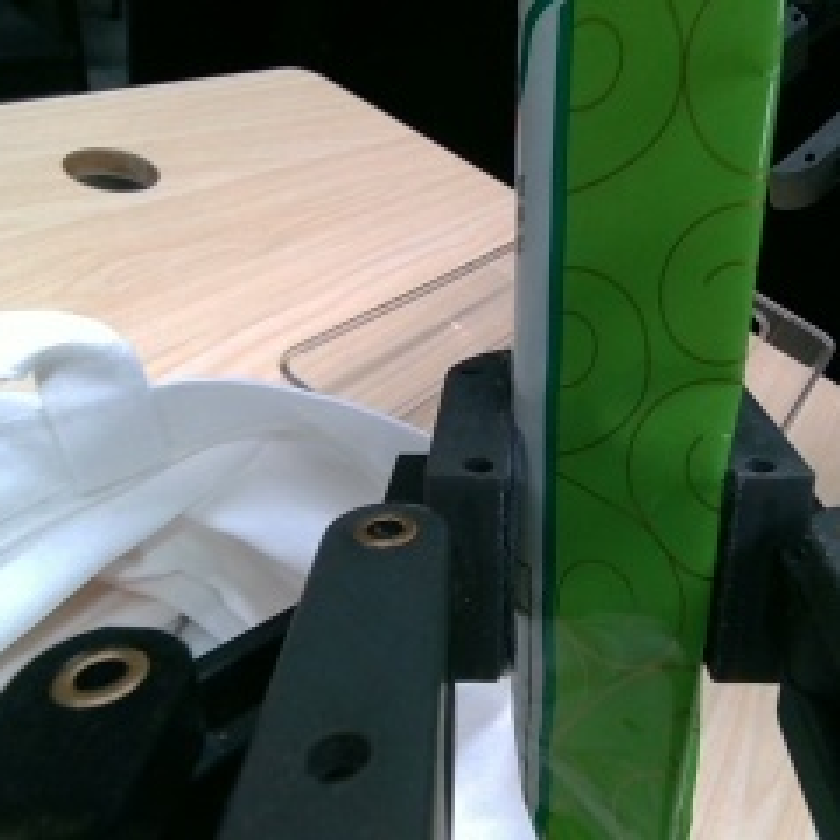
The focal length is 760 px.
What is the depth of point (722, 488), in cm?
8.4
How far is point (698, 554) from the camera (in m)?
0.084
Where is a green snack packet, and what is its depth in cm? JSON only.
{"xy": [645, 71], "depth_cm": 6.9}
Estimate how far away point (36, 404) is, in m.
0.183
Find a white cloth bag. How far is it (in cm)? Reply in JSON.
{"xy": [19, 516], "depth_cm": 18.8}
